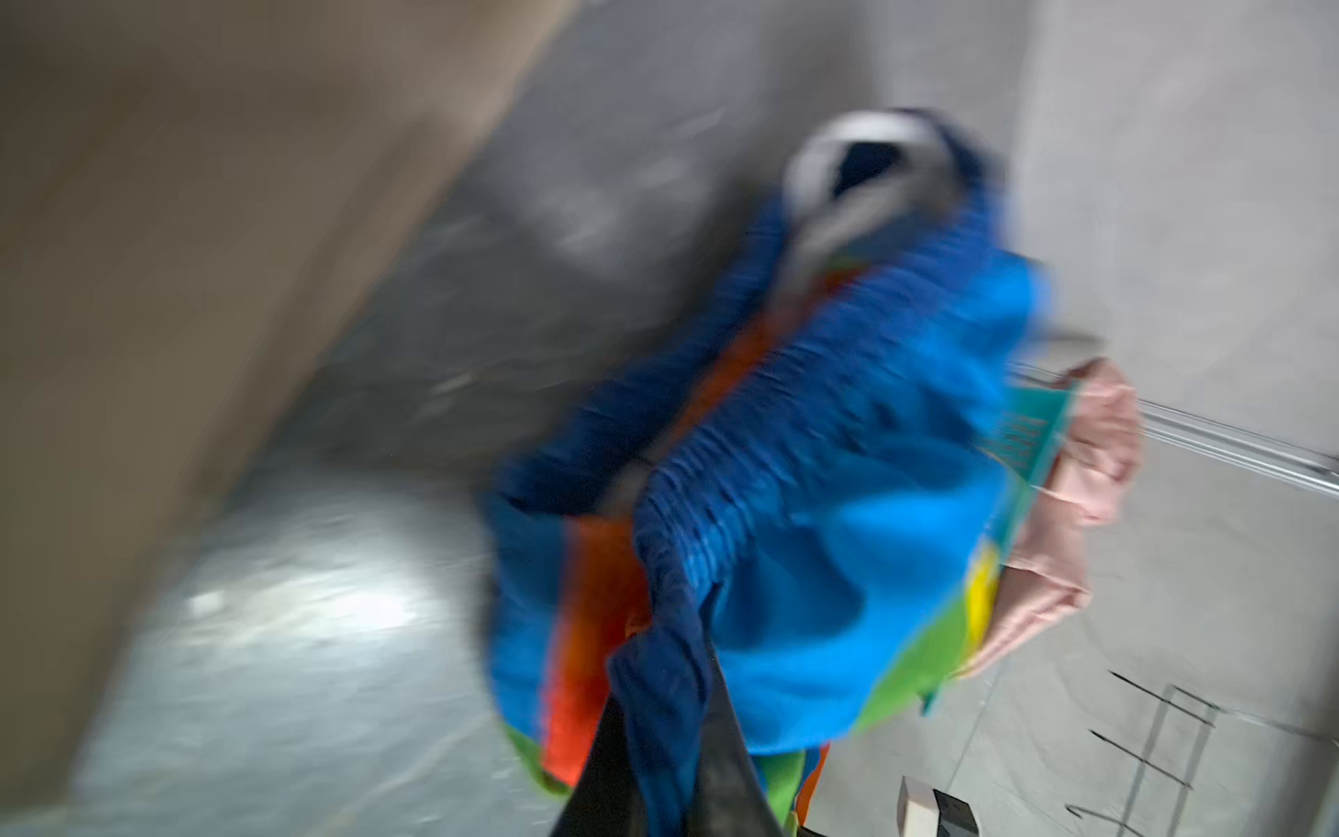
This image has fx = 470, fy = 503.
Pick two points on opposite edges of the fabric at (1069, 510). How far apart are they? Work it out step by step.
True size: about 33.2 cm
Edge pixels: (1026, 641), (1117, 368)
Size in pixels = sqrt((1117 - 1026)^2 + (641 - 368)^2) = 288 px
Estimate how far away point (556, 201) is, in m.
0.09
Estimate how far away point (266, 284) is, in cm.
6.3
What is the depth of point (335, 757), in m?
0.10
